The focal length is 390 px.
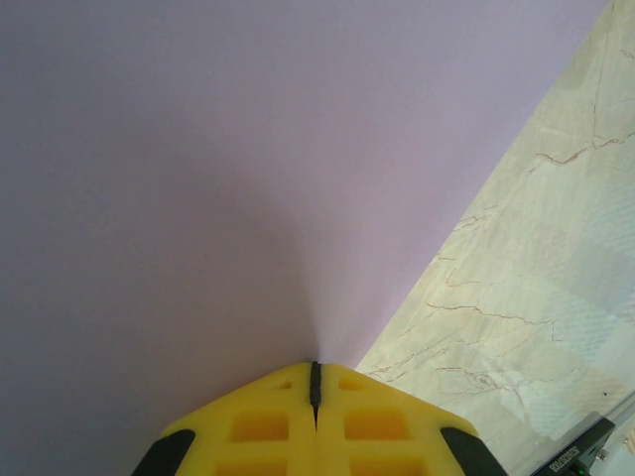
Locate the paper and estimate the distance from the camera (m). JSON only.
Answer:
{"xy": [249, 178], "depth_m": 0.064}

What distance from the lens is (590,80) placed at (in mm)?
108

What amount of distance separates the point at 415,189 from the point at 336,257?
2.3 centimetres

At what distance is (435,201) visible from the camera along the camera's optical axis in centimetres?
9.2

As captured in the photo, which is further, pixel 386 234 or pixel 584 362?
pixel 584 362

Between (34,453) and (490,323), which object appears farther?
(490,323)

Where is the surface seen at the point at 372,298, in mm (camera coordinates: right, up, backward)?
(15, -14, -95)

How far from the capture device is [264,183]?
6.5cm

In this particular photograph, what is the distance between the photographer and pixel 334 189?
0.242 ft

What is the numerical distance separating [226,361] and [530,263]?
11.2 centimetres

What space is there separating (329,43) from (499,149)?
2.30 inches

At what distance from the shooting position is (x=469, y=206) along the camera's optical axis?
0.101 meters

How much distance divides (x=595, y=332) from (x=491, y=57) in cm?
21.7

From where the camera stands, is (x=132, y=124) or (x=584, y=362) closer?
(x=132, y=124)

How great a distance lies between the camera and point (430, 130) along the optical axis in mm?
81

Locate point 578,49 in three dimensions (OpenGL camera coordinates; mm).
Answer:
(69, 49, -99)

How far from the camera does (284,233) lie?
0.236ft

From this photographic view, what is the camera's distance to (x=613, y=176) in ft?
0.478
